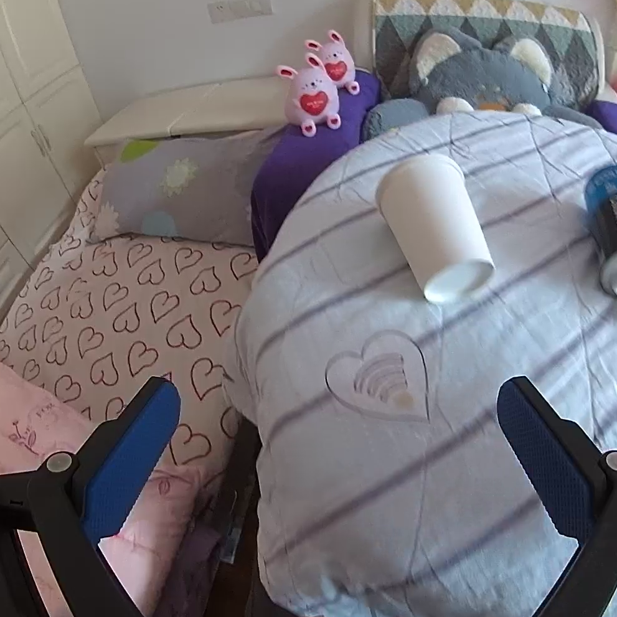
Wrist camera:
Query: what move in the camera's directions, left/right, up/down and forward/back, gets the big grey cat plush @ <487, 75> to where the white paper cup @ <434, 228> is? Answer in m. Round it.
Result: left by 0.31 m, down by 0.45 m, back by 0.55 m
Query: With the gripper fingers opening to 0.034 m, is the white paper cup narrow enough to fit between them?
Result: no
